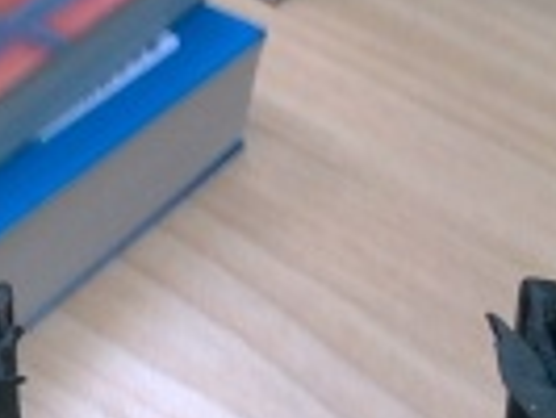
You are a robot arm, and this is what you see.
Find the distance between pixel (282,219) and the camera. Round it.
9 inches

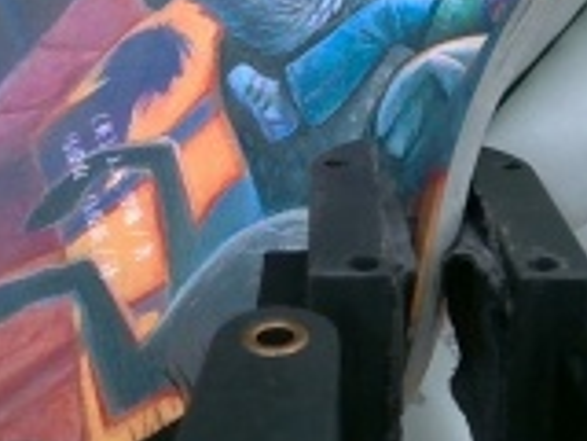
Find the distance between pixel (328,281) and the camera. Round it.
3 inches

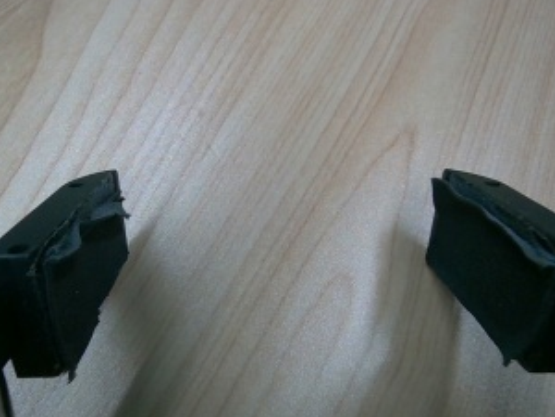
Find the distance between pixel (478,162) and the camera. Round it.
5 inches

